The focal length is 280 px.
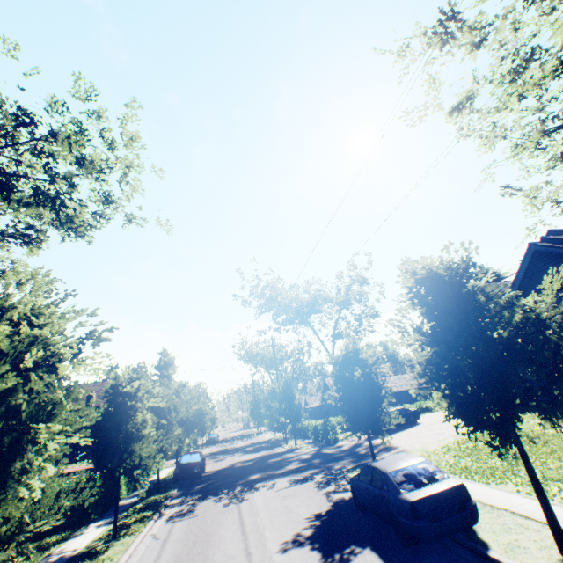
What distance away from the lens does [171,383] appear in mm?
41125

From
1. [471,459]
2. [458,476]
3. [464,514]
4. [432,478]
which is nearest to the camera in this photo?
[464,514]

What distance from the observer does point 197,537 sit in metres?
9.90

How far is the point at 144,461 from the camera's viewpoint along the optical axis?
1239 cm

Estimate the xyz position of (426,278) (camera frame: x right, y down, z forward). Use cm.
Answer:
(394, -8, 767)

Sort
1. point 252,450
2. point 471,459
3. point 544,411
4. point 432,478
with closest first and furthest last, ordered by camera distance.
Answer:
point 544,411
point 432,478
point 471,459
point 252,450

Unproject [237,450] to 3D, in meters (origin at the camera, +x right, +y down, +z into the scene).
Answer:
(-5.10, 19.83, 32.97)

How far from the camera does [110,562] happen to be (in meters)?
8.77

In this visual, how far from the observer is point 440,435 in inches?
726

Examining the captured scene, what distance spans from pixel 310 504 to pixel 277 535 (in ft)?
9.01

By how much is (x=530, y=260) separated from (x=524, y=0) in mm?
15773

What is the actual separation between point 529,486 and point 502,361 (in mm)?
6676

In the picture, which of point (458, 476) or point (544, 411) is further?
point (458, 476)

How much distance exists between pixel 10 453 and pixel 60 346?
1.97m

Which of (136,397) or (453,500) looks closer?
(453,500)

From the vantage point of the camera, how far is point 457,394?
707 cm

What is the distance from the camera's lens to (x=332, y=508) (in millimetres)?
10406

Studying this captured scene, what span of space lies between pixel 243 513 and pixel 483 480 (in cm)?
945

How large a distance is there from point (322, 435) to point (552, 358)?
24706mm

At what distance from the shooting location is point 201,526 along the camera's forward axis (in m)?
10.8

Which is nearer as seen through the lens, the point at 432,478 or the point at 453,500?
the point at 453,500

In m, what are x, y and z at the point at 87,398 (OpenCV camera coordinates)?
(-29.63, 17.94, 43.00)

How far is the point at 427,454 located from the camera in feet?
51.1
